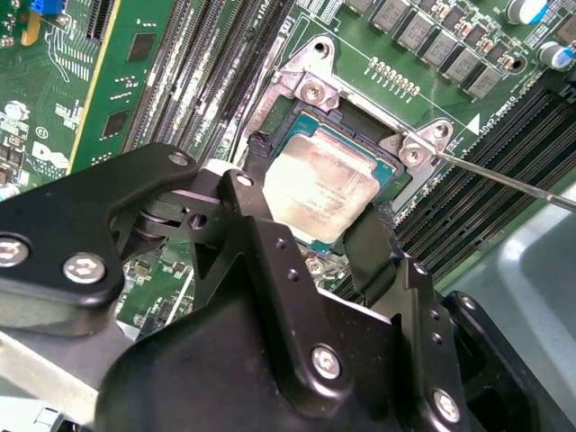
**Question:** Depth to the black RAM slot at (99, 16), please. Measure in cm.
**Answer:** About 11.4 centimetres

